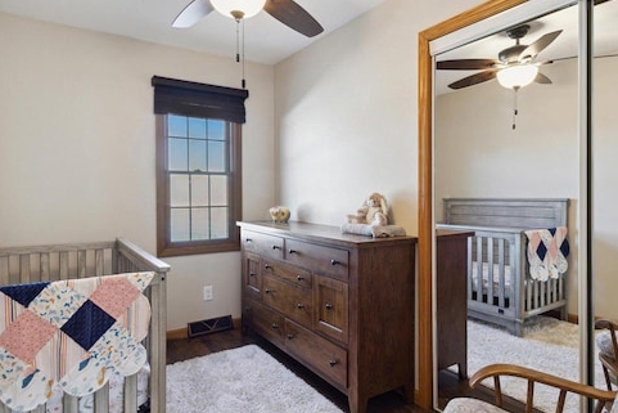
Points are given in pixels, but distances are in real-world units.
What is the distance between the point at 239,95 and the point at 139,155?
1034mm

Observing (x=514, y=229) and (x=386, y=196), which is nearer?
(x=514, y=229)

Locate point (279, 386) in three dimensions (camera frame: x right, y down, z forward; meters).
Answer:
(-0.18, 1.11, 2.58)

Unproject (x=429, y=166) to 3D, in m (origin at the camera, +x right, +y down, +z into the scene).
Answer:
(0.69, -0.23, 2.26)

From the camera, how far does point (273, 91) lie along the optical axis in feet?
12.9

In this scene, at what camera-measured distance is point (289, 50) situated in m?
3.53

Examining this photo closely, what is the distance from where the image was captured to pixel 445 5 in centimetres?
215

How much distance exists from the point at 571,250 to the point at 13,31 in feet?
12.2

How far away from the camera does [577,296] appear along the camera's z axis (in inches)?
66.6

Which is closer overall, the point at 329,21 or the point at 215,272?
the point at 329,21

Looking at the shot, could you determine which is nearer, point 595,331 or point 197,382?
point 595,331

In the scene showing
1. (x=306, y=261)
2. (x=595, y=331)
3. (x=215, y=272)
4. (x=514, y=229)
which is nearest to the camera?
(x=595, y=331)

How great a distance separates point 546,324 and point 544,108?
1.00 m

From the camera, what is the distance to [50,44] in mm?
2981

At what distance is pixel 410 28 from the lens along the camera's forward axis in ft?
7.75

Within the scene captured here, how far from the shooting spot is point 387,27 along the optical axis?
254 centimetres

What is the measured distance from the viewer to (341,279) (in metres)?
2.28

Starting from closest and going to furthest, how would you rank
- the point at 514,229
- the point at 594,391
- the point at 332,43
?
1. the point at 594,391
2. the point at 514,229
3. the point at 332,43

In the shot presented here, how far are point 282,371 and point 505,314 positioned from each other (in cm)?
150

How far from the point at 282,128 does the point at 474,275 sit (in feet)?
7.57

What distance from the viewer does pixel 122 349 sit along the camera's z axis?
1.66 meters

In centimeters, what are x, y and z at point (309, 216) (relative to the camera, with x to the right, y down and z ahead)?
(0, 8, 348)

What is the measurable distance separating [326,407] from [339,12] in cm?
252
